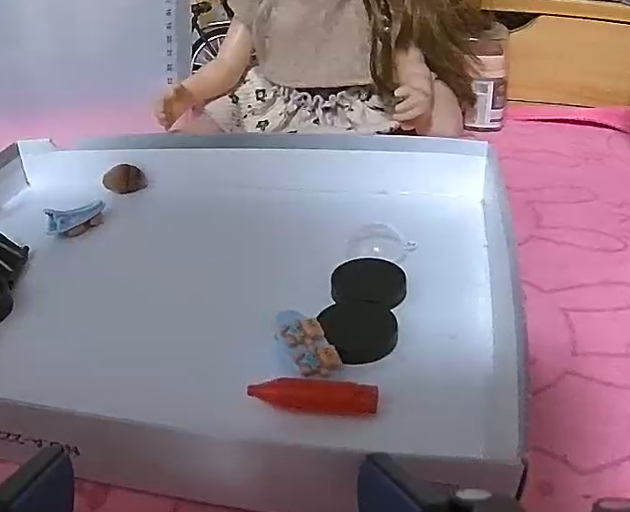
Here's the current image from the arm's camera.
which is nearer, pixel [405, 352] or pixel [340, 240]
Return JSON. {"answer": "pixel [405, 352]"}
Could you figure out which of pixel [261, 113] and pixel [81, 447] is farther away? Return JSON. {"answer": "pixel [261, 113]"}
Which one's nearer, pixel [298, 149] or pixel [183, 301]? Return JSON. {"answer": "pixel [183, 301]"}
Taking depth into account, what's the distance between pixel [81, 447] and pixel [132, 239], in inches? Return JSON. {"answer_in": 6.4}
Roughly how far is pixel [340, 240] from pixel [405, 352] in the actual scene, in inches? Return JSON. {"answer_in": 3.4}
How far is pixel [132, 239] from where the picture was taken, in inches? Return JSON. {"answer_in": 13.2}
Pixel [183, 301] from pixel [298, 149], distance, in inches? Return JSON. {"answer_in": 4.9}
